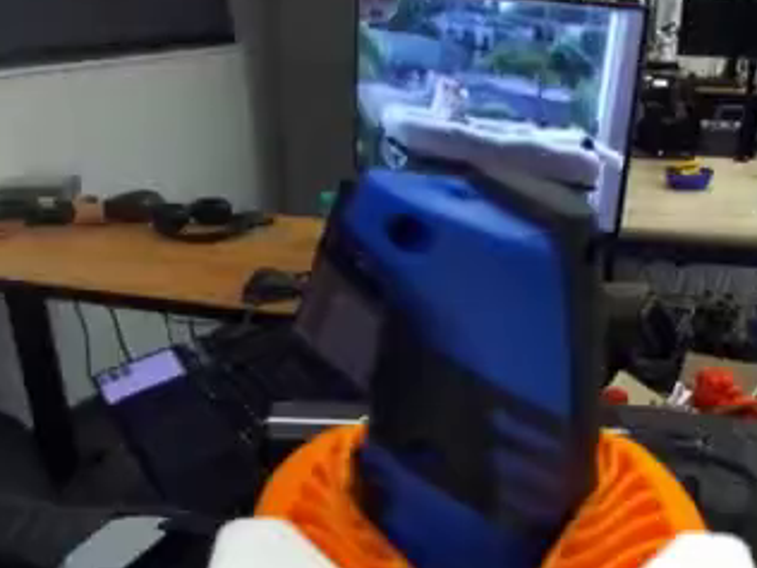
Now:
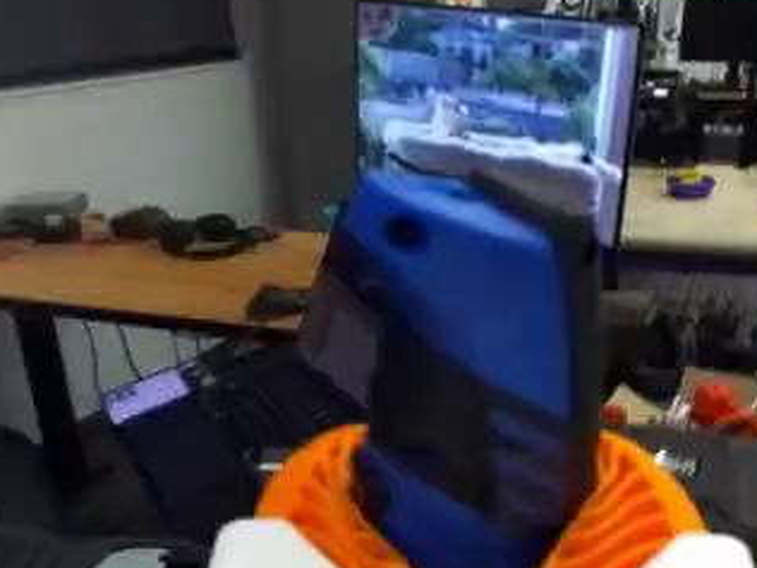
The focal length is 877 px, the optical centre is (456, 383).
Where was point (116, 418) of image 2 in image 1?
[110, 398]
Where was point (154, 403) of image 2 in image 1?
[149, 384]
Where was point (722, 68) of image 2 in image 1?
[720, 63]
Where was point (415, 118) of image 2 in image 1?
[415, 102]
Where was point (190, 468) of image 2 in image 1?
[186, 447]
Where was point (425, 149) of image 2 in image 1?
[424, 133]
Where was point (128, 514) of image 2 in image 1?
[123, 492]
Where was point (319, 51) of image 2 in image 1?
[317, 37]
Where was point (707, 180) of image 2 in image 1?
[706, 172]
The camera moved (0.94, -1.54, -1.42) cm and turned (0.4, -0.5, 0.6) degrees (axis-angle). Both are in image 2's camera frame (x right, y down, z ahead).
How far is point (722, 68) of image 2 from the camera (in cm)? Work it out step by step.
In image 1: (720, 63)
Lens distortion: small
Corrected for the turn = (720, 63) rotated by (-0.4, 0.5, -0.6) degrees = (724, 66)
Disparity in x = 724 − 722 = 2 px, too small to triangulate
Depth by eye ≈ 522.3 cm
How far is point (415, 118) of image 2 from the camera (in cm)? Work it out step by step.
In image 1: (415, 102)
Lens distortion: small
Corrected for the turn = (415, 102) rotated by (-0.4, 0.5, -0.6) degrees = (420, 109)
Disparity in y = 109 − 118 = -9 px, too small to triangulate
Depth by eye ≈ 168.0 cm
